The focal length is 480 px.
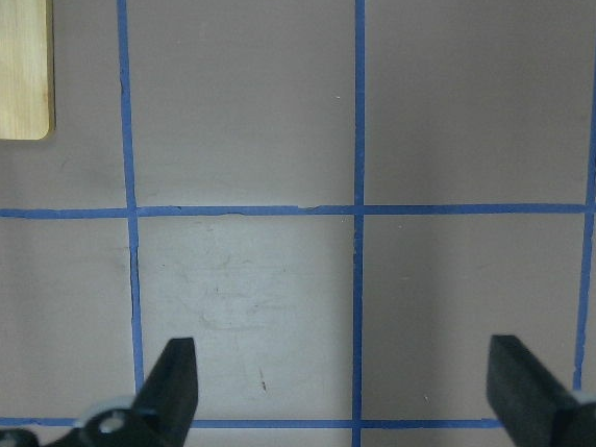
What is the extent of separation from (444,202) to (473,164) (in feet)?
0.163

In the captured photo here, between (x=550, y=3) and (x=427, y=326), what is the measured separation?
1.165 ft

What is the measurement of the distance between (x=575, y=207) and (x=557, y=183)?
3.1 centimetres

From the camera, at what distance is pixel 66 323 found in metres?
0.520

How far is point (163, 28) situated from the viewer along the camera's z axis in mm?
503

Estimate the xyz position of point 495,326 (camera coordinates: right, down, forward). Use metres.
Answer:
(0.209, 0.109, 0.509)

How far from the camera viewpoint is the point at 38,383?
0.524 m

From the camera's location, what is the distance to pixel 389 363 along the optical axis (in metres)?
0.513

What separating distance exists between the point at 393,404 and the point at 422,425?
3.9 centimetres

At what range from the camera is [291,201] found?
0.508m

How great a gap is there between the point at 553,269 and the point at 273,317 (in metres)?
0.300

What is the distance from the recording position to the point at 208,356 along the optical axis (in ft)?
1.699

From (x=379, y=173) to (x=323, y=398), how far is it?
0.248 metres

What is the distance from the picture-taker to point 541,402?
0.110m

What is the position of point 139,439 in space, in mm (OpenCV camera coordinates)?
(-31, 42, 93)

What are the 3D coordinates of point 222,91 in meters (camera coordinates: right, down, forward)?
(-0.078, -0.137, 0.505)

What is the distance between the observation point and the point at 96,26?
50.5 cm

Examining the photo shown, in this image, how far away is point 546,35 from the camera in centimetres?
49.5
